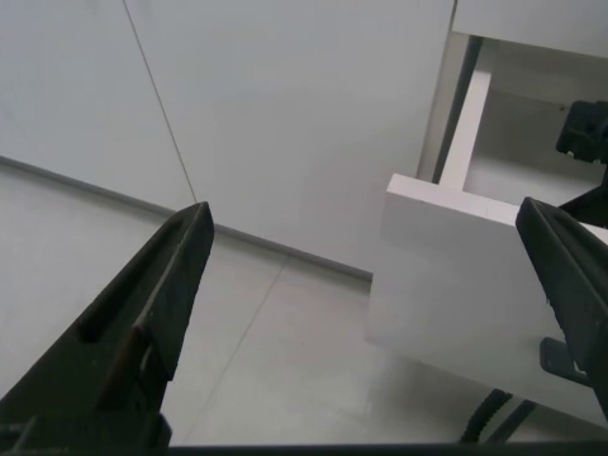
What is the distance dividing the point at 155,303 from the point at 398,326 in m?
0.307

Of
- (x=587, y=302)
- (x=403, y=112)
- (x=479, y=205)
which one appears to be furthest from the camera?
(x=403, y=112)

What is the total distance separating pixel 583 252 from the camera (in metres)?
0.095

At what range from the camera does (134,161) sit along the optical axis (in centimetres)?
75.2

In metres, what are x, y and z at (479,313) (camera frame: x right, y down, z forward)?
(0.133, 0.065, 0.303)

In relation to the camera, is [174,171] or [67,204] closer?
[174,171]

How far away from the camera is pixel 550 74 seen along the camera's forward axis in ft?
1.852

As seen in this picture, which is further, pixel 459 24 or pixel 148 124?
pixel 148 124

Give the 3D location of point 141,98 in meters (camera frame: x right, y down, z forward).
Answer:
(-0.242, -0.193, 0.628)

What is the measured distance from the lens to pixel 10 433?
0.214 ft

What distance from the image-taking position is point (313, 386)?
2.260 ft

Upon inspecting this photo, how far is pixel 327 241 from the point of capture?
701mm

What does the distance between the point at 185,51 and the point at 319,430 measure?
0.583m

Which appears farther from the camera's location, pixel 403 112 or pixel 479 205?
pixel 403 112

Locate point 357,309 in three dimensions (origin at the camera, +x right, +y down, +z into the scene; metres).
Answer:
(0.100, 0.154, 0.771)

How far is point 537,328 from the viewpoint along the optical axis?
0.948 ft

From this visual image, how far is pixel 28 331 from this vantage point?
0.789 meters

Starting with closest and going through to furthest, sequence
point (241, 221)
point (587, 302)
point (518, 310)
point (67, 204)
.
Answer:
1. point (587, 302)
2. point (518, 310)
3. point (241, 221)
4. point (67, 204)

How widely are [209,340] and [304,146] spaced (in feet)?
1.332

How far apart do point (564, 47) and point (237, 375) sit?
653 mm

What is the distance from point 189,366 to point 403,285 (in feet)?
1.769

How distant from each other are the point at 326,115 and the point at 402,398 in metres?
0.466

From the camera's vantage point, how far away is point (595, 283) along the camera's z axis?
86 millimetres
